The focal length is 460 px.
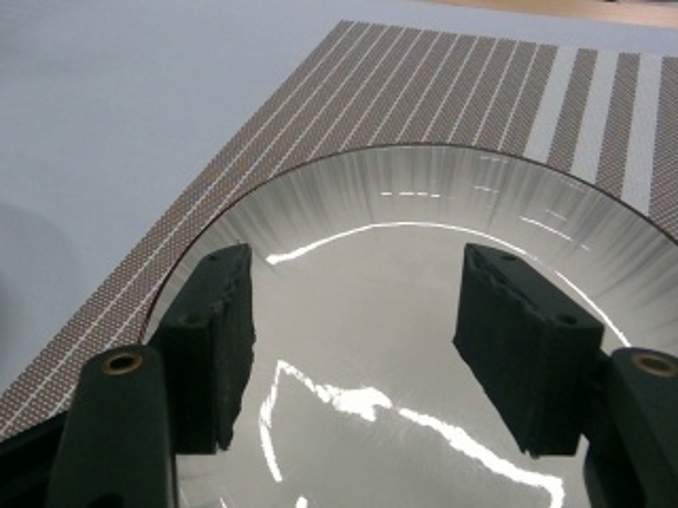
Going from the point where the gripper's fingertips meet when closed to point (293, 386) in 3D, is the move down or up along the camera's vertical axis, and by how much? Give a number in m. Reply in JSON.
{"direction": "down", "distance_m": 0.039}

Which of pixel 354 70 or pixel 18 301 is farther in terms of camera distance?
pixel 354 70

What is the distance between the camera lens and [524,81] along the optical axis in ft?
0.896

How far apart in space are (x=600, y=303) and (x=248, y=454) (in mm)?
131

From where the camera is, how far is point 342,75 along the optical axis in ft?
0.962

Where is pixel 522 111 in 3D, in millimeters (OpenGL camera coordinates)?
(100, 78, -256)

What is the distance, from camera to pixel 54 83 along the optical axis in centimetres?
31.8

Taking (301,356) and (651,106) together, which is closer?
(301,356)

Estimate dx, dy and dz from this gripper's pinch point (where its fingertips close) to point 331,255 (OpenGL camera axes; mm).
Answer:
(-6, 6, -78)

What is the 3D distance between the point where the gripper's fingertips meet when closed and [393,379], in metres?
0.060

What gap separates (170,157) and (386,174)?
13.0cm

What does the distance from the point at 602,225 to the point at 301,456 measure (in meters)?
0.133

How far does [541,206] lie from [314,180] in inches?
3.55

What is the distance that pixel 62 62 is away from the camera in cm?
33.7

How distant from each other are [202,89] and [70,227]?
0.127 metres

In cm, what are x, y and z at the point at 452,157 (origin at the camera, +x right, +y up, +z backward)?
(4.6, 4.0, -19.2)

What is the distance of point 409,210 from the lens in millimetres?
197

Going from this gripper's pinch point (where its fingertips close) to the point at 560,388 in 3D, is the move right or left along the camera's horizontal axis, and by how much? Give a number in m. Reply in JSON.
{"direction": "right", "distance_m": 0.030}

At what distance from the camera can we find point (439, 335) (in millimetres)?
168

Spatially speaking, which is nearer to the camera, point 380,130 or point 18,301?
point 18,301

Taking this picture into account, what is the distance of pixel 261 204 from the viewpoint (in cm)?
18.3

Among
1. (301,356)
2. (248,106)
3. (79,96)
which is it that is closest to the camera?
(301,356)

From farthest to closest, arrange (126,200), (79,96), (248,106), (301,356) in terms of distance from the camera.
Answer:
(79,96) > (248,106) > (126,200) > (301,356)

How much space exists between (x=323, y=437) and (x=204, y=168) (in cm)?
15.9

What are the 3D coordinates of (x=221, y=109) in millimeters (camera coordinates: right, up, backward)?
(-73, 90, -280)

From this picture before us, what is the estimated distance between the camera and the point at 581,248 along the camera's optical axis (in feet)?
0.574

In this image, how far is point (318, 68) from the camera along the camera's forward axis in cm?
30.1
